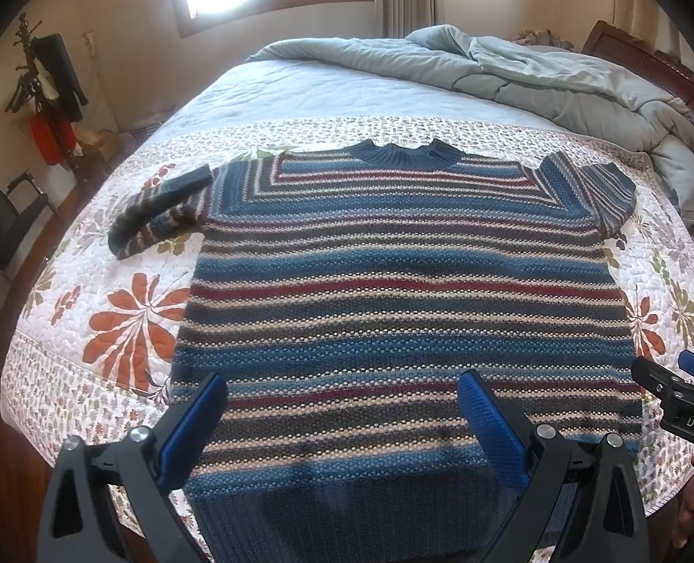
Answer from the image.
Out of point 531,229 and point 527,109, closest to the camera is point 531,229.
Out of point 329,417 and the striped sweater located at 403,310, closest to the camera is point 329,417.
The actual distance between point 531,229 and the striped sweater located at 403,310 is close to 217 mm.
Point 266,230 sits 337 mm from the camera.
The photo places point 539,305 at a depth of 251 mm.
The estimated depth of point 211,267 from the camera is 297 mm.
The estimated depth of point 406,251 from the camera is 301 mm.
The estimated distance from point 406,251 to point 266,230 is 170 mm.
